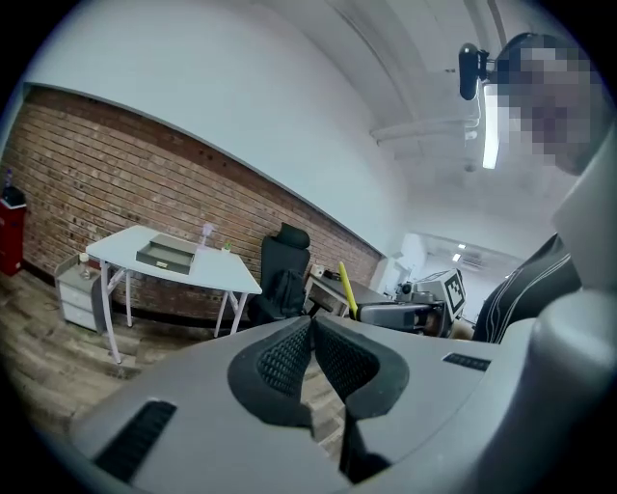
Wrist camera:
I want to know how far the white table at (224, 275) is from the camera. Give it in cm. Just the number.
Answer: 66.0
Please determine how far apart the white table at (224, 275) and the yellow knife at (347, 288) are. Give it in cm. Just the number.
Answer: 68.0
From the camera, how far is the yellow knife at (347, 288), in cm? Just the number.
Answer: 18.4
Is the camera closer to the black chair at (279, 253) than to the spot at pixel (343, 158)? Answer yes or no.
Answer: yes
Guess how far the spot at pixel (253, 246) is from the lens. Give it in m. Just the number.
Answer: 1.205
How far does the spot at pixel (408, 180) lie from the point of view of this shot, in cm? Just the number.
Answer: 261.9
